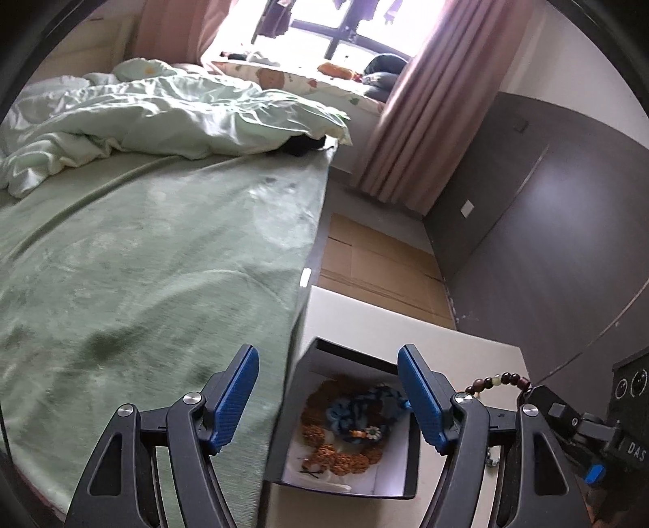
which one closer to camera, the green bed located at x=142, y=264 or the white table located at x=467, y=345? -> The green bed.
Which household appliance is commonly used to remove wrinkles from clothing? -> A clothes iron
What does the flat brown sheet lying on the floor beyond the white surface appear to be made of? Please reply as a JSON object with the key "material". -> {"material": "cardboard"}
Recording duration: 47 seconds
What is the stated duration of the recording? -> 47 seconds
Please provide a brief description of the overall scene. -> The photograph shows a bedroom with a bed covered in pale green bedding, a bright window and pinkish curtains. Beside the bed stands a white table holding an open box of hair ties and a beaded bracelet. Black gripper fingers with blue pads are visible in the foreground.
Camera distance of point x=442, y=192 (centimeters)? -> 148.6 cm.
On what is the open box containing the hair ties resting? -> On the white table
